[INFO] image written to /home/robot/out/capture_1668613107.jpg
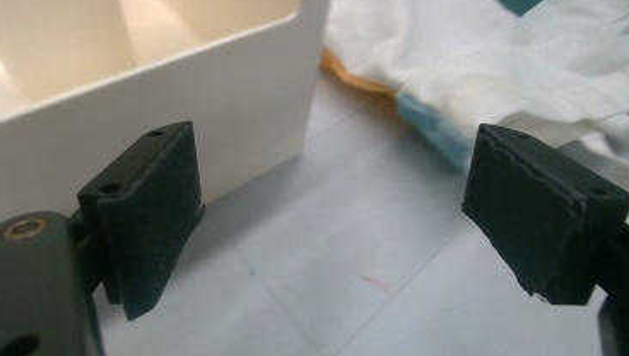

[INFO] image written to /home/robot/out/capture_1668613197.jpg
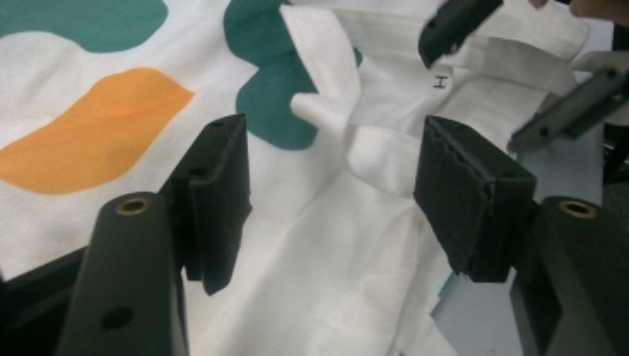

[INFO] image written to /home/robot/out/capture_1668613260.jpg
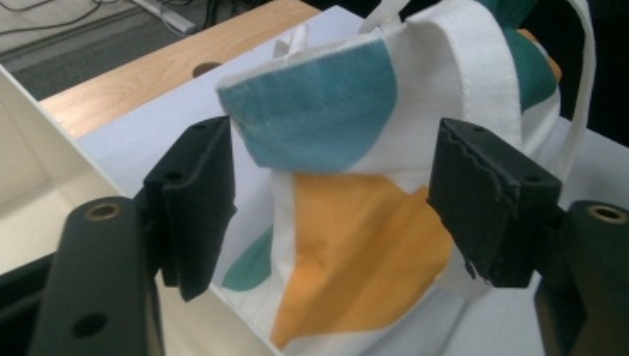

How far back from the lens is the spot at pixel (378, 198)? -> Approximately 8.8 inches.
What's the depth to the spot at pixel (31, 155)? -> Approximately 11.3 inches.
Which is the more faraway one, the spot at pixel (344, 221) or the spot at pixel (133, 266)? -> The spot at pixel (344, 221).
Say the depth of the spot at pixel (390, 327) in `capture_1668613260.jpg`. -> Approximately 9.9 inches.
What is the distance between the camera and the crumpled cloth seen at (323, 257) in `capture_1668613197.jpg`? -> Approximately 6.6 inches.
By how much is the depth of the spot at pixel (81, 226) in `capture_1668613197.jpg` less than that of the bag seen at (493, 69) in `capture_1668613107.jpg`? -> 2.7 inches.
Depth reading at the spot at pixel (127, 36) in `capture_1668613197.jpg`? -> Approximately 8.5 inches.
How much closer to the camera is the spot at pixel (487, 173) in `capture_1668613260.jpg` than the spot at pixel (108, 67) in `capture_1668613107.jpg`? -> 4.9 inches.
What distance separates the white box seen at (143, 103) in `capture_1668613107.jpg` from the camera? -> Approximately 4.7 inches.
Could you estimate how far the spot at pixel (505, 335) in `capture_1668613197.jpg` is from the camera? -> Approximately 7.6 inches.
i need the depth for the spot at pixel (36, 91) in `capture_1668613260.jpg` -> Approximately 49.7 inches.
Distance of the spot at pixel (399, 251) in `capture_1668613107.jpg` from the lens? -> Approximately 7.2 inches.
